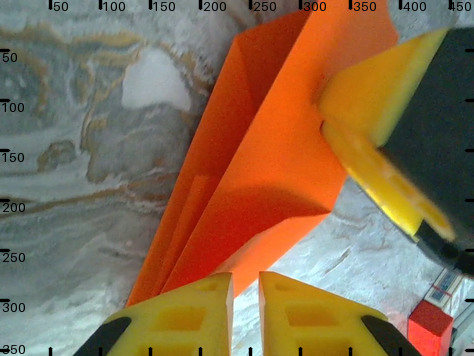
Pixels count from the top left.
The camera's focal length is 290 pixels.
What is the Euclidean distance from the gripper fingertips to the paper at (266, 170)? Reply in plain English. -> About 40mm straight-line.
